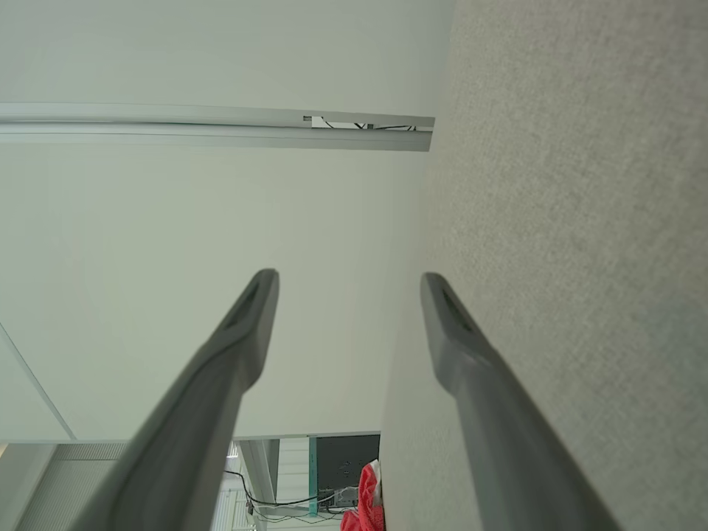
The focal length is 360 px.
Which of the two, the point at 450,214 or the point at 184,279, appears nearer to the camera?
the point at 450,214

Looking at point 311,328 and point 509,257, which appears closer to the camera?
point 509,257

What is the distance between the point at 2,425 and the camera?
1.063 metres

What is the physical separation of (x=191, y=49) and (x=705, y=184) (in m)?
0.657

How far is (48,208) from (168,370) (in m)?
0.502

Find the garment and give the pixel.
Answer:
(364, 501)

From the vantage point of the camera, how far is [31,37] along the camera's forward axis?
1.708ft

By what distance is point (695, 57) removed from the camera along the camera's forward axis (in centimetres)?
10.2

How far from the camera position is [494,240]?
21.7cm

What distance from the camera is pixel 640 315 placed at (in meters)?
0.124

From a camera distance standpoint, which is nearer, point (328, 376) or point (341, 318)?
point (341, 318)

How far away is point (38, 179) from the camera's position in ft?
2.153

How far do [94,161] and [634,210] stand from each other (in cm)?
79.6

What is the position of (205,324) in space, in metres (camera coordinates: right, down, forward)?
(-0.372, 0.148, 0.902)

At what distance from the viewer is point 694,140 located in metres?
0.104

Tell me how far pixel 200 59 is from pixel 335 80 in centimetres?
21.7

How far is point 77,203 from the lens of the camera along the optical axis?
69.1 cm

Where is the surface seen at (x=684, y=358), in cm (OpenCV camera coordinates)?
(10.3, 2.9, 10.9)
